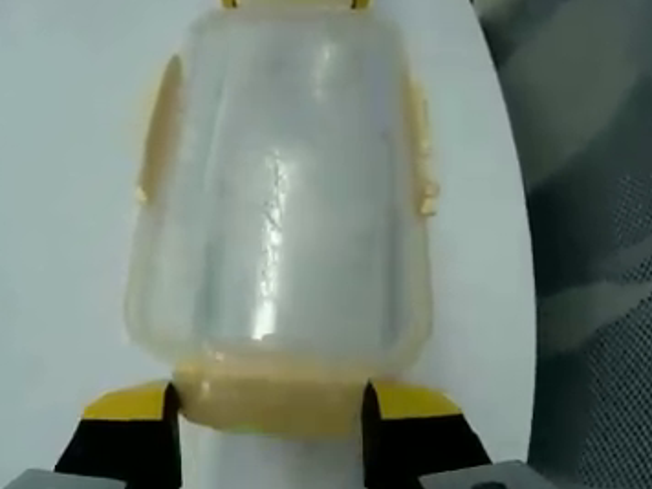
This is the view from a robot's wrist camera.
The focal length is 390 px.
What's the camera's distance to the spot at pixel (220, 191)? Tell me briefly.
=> 20.4cm from the camera.
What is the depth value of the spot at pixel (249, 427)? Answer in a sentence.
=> It's roughly 11.9cm from the lens.
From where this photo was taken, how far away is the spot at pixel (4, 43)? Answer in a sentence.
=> That's 28.9cm.
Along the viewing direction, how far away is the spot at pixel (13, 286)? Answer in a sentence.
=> It's 20.8cm away.
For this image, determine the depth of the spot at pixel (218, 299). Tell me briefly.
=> Roughly 18.9cm from the viewpoint.
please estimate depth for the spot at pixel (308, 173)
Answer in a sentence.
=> The depth is 21.0cm.
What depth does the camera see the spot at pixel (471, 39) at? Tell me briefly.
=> Around 28.0cm.
